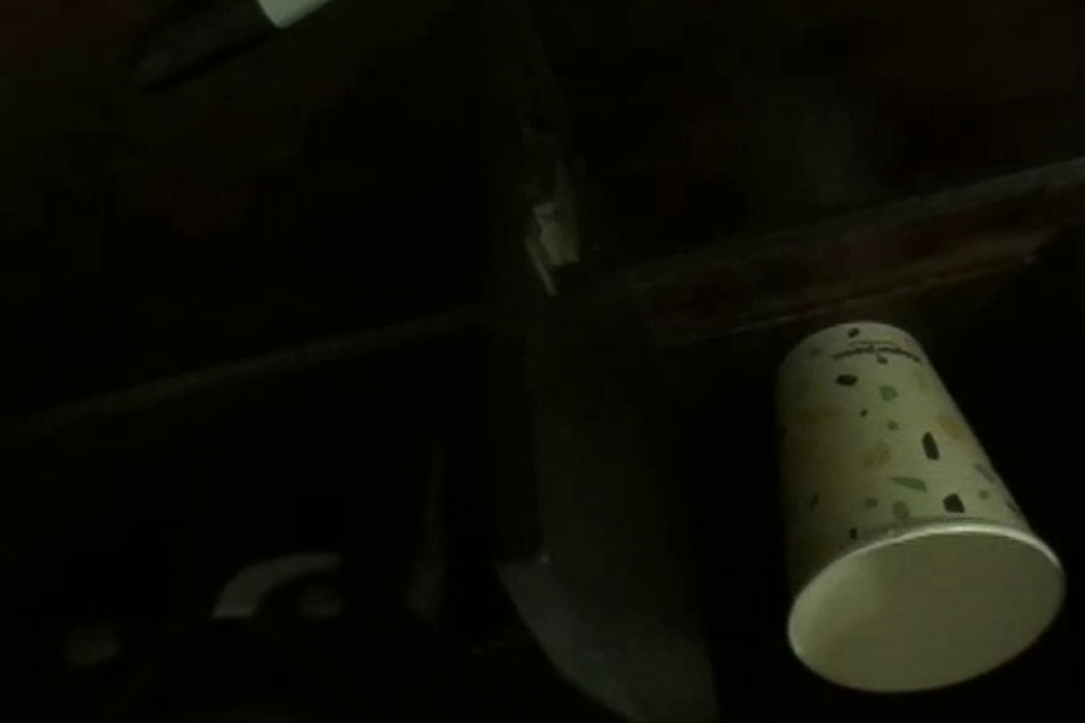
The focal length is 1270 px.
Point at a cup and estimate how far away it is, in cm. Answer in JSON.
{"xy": [927, 576], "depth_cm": 39.6}
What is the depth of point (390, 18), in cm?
39.8
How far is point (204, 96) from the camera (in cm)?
41.4
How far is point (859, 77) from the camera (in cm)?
42.0
